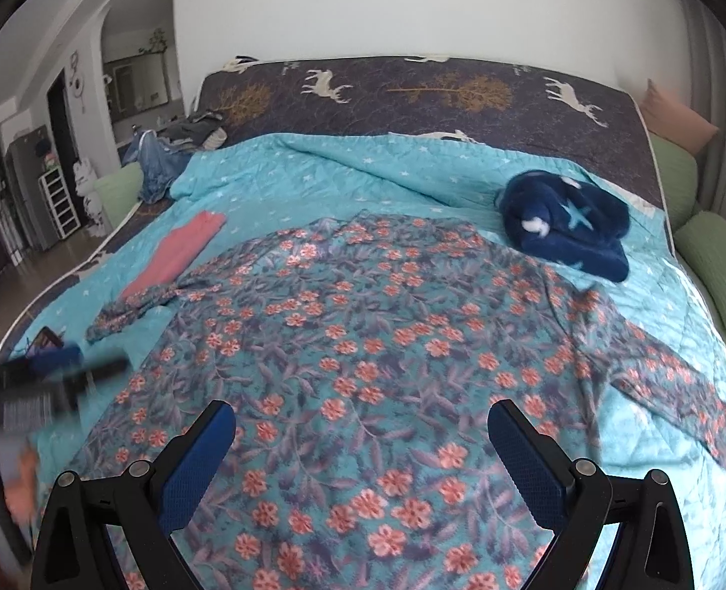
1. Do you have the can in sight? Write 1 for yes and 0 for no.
0
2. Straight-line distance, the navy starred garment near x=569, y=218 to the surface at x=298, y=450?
~16.4 inches
